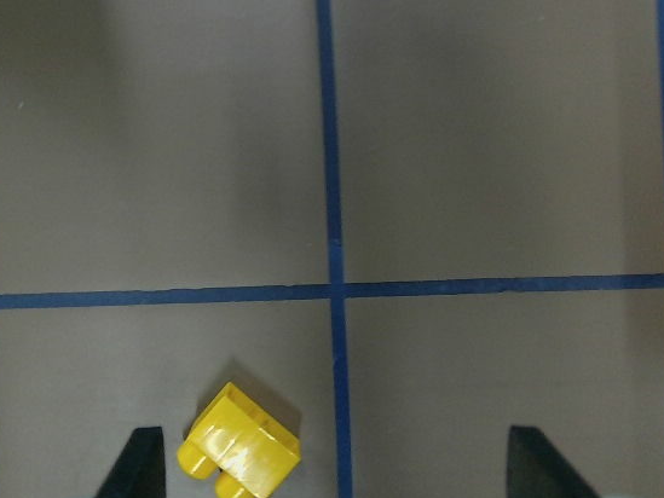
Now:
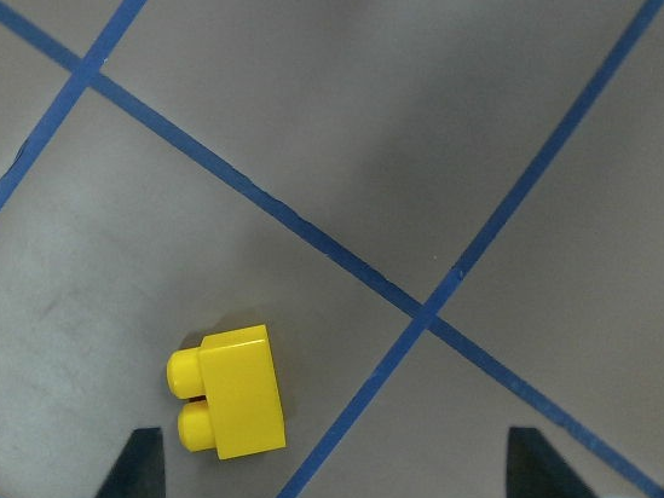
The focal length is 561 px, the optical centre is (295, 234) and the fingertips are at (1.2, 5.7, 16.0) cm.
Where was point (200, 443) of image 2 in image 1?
out of view
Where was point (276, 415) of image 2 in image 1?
[276, 444]
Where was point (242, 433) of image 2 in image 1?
[265, 473]
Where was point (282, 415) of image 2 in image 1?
[290, 436]
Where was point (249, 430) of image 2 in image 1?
[268, 467]
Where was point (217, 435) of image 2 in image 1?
[248, 487]
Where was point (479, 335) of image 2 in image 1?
[384, 275]
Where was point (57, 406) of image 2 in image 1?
out of view
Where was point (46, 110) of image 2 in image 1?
out of view
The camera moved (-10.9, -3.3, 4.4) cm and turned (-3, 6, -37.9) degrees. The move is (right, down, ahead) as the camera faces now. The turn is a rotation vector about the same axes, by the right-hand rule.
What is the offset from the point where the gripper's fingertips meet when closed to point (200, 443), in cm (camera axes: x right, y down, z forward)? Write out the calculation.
Same point in image 1: out of view, so can't triangulate
Estimated depth ~ 30.8 cm
Right of the camera = (x - centre x) * depth / focal length = (200 - 295) * 30.8 / 561 = -5.2 cm
Down from the camera = (y - centre y) * depth / focal length = (443 - 234) * 30.8 / 561 = 11.5 cm
Offset = (right, down, depth) - fingertips = (-5.2, 11.5, 30.8) - (1.2, 5.7, 16.0) = (-6.4, 5.8, 14.8) cm
If I closed now, would that point be between the fingertips? no
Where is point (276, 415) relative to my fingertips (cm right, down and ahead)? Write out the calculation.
Same point in image 1: (276, 444)
Lens distortion: small
Without the rotation = (276, 444) rotated by (3, -6, 37.9) degrees = (105, 342)
Shift in x = 105 - 276 = -171 px
Pixels from centre = 105 - 295 = -190 px
Depth = (focal length * move right - pixels from centre * move ahead) / shift = (561 * (-10.9) - (-190) * 4.4) / (-171) = (-6114.9 - (-836)) / (-171) = -5278.9 / (-171) = 30.9 cm
Right of the camera = (x - centre x) * depth / focal length = (276 - 295) * 30.9 / 561 = -1.0 cm
Down from the camera = (y - centre y) * depth / focal length = (415 - 234) * 30.9 / 561 = 10.0 cm
Offset = (right, down, depth) - fingertips = (-1.0, 10.0, 30.9) - (1.2, 5.7, 16.0) = (-2.2, 4.3, 14.9) cm
If I closed now, would that point be between the fingertips? no
